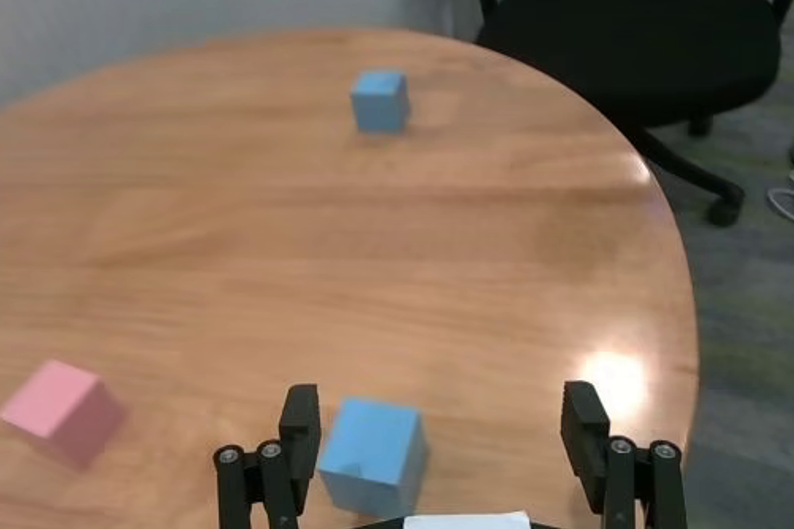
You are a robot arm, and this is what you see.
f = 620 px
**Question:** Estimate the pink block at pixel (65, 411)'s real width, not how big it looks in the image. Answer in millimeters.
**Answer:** About 40mm

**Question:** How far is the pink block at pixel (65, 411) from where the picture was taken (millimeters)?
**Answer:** About 248mm

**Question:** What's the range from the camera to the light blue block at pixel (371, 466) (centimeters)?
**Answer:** About 21.1cm

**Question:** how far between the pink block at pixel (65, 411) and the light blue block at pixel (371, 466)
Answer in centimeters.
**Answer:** About 13.1cm

